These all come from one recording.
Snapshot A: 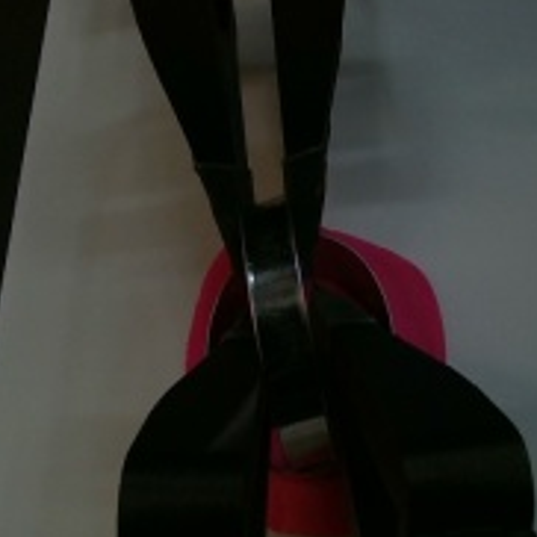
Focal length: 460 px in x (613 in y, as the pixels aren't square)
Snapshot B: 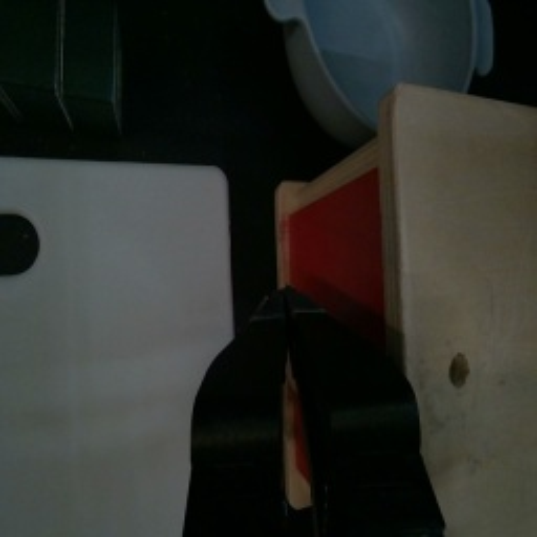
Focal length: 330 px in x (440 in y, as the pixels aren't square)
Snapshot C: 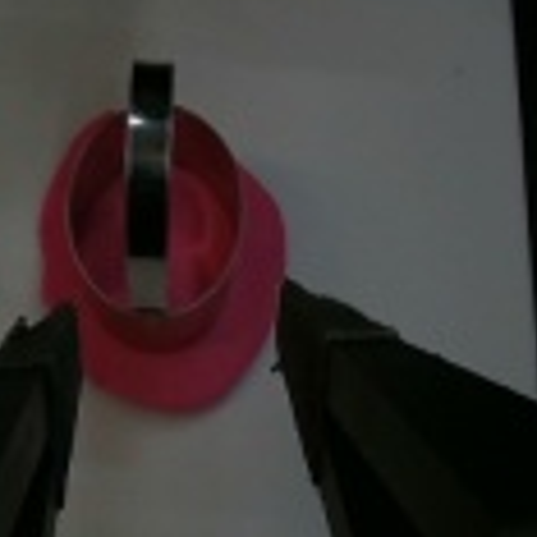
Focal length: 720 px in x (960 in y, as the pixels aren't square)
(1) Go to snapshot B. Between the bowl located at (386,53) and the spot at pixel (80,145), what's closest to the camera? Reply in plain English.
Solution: Of the bowl located at (386,53) and the spot at pixel (80,145), the lower depth value goes to the spot at pixel (80,145).
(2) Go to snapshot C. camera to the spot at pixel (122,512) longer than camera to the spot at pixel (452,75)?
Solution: no
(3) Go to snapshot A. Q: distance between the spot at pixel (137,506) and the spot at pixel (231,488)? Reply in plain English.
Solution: The vector from the spot at pixel (137,506) to the spot at pixel (231,488) has a length of 0.6 inches.
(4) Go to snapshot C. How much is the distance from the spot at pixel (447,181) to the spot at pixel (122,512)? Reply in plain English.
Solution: The distance separating the spot at pixel (447,181) and the spot at pixel (122,512) is roughly 6.1 inches.
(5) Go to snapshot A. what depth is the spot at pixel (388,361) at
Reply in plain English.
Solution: The spot at pixel (388,361) lies at roughly 3.9 inches from the camera.
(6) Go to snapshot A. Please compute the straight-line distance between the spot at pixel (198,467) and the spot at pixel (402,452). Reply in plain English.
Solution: From the spot at pixel (198,467) to the spot at pixel (402,452) it is 1.3 inches.
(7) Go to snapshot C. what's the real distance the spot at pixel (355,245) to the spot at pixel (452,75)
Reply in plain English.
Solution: The vector from the spot at pixel (355,245) to the spot at pixel (452,75) has a length of 2.8 inches.
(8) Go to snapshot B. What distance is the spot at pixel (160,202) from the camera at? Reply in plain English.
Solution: From the lens, the spot at pixel (160,202) is about 7.5 inches away.
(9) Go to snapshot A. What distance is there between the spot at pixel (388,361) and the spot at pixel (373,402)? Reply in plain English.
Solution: Between the spot at pixel (388,361) and the spot at pixel (373,402), the distance is 0.6 inches.
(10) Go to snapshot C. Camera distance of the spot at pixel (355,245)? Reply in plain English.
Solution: The distance from the camera to the spot at pixel (355,245) is 11.1 inches.
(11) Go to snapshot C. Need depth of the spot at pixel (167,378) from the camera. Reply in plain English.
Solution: From the lens, the spot at pixel (167,378) is about 10.0 inches away.
